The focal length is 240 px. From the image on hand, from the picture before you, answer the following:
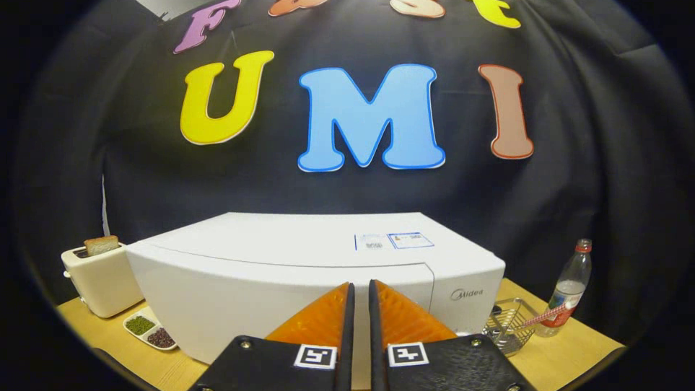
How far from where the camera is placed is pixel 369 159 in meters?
0.505

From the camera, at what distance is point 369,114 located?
19.63 inches

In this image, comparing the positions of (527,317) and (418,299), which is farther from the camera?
(527,317)

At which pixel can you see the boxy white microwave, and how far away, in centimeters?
(317, 282), 16.1 centimeters

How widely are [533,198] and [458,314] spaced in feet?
1.671

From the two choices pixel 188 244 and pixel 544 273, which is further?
pixel 544 273

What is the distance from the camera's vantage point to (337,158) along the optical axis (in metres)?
0.514

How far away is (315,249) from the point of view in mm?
231

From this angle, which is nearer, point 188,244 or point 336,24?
point 188,244

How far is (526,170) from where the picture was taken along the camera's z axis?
47.0 cm

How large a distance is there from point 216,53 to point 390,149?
0.656 meters

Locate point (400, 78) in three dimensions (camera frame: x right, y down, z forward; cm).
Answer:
(12.3, -31.8, 48.5)

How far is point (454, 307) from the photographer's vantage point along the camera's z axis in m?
0.160

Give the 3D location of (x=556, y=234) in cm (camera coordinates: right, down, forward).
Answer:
(59.0, 13.5, 46.7)

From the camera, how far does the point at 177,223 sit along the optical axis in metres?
0.562

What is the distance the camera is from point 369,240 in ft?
0.849

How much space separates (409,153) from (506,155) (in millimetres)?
250

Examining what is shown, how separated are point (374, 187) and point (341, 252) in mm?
307
